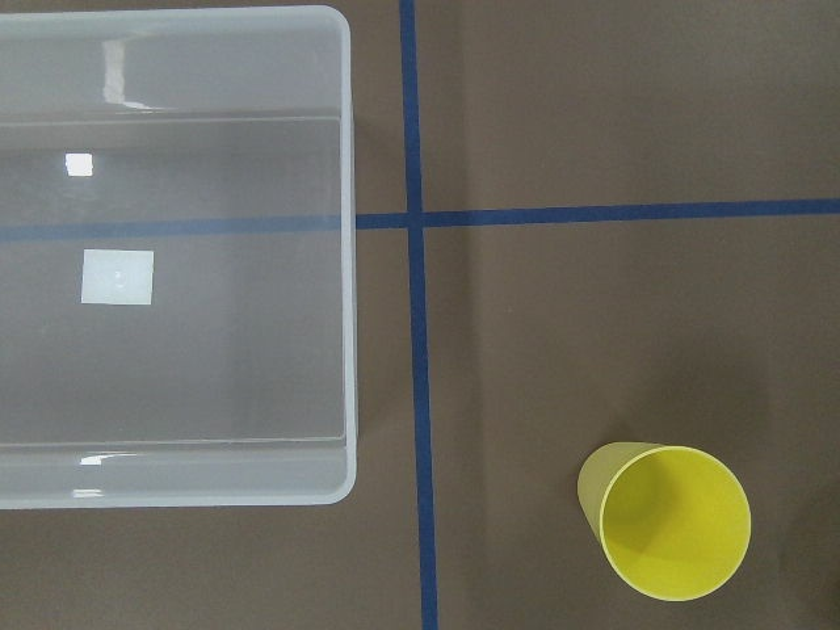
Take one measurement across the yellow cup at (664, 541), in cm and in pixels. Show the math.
True size ≈ 8.8 cm
Endpoints: (664, 445), (664, 600)
Size in the image = 600 - 445 = 155 px
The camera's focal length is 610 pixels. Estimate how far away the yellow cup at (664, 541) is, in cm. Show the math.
Depth = focal length × true size / size in the image = 610 × 8.8 / 155 = 34.6 cm
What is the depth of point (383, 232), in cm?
39.8
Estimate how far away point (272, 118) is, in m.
0.403
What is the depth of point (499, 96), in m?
0.405
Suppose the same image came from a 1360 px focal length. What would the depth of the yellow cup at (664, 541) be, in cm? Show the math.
Depth = focal length × true size / size in the image = 1360 × 8.8 / 155 = 77.2 cm
